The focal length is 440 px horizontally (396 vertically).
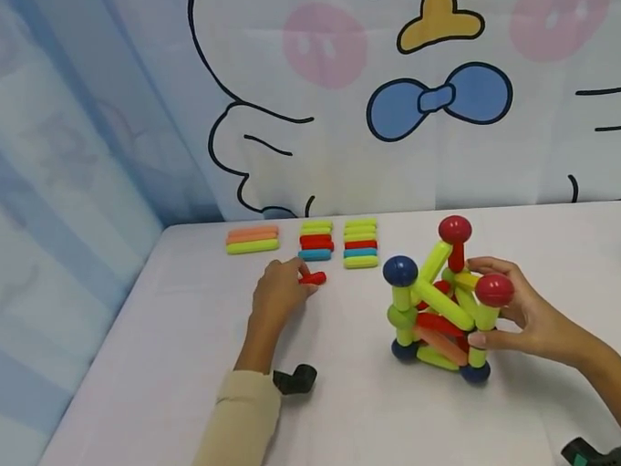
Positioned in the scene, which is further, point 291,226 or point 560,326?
point 291,226

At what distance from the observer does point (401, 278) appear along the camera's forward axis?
424 millimetres

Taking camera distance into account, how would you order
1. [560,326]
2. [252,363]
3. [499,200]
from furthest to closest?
[499,200] > [252,363] > [560,326]

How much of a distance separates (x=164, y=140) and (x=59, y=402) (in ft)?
1.432

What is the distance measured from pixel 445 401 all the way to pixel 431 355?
0.057 m

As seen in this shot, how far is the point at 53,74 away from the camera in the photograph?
0.587 m

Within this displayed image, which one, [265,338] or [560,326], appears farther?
[265,338]

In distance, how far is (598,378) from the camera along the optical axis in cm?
40.1

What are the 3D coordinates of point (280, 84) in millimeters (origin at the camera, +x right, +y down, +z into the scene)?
(-43, -232, 626)

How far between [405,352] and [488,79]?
42.6 cm

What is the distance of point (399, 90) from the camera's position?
603 millimetres

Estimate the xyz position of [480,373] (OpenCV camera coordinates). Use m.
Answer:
(0.196, 0.180, 0.503)

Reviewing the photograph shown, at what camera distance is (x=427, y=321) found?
1.577 feet

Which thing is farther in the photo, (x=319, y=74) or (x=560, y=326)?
(x=319, y=74)

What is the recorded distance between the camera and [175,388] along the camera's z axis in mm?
593

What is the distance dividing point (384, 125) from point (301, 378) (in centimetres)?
39.3

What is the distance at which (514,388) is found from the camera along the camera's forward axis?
499mm

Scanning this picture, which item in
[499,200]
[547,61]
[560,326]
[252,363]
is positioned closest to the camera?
[560,326]

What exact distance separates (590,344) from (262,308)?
0.359 meters

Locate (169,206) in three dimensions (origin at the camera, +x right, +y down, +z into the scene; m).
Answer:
(-0.267, -0.056, 0.859)

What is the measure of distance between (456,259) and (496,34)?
0.333m

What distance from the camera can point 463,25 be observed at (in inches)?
21.90

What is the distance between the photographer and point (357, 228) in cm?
73.1
